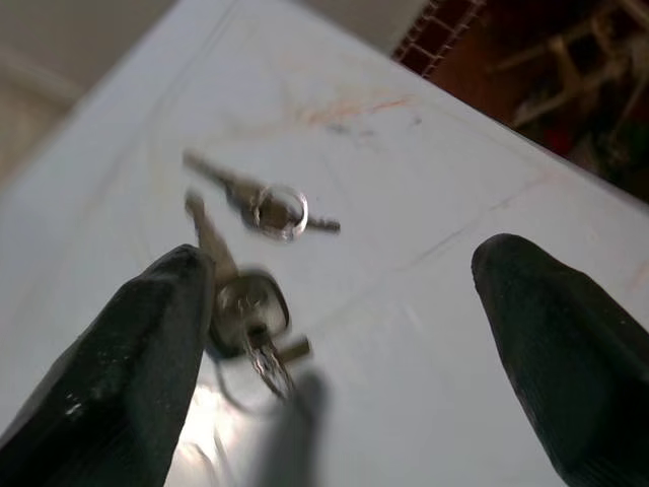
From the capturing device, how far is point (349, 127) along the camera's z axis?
0.840 ft

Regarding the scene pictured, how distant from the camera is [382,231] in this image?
0.222 metres

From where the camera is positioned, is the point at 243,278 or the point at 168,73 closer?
the point at 243,278

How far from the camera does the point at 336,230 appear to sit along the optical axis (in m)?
0.206

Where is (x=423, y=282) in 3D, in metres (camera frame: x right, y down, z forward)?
(0.053, 0.024, 0.217)

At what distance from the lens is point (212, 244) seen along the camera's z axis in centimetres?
17.2

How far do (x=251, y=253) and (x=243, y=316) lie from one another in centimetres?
3.4

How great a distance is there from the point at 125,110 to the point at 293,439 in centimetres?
16.1

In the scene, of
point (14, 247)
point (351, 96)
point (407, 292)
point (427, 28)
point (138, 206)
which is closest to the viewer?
point (14, 247)

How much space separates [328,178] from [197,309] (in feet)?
0.493

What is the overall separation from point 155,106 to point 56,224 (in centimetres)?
7.8

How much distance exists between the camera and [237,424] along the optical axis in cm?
14.2

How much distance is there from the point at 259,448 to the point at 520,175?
0.284m

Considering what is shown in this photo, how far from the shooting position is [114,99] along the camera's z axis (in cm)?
18.9

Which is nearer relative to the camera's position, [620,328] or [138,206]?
[620,328]

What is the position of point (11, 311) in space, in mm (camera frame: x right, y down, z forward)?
(-99, 24, 130)

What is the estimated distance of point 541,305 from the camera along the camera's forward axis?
0.244 feet

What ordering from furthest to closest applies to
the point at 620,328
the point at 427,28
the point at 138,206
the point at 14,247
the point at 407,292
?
the point at 427,28 > the point at 407,292 > the point at 138,206 > the point at 14,247 > the point at 620,328

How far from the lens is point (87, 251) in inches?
5.90

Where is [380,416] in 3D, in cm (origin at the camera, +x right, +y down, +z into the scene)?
(2.4, 7.4, 16.7)

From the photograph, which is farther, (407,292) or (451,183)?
(451,183)

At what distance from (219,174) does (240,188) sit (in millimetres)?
12

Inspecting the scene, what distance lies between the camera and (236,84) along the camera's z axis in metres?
0.230
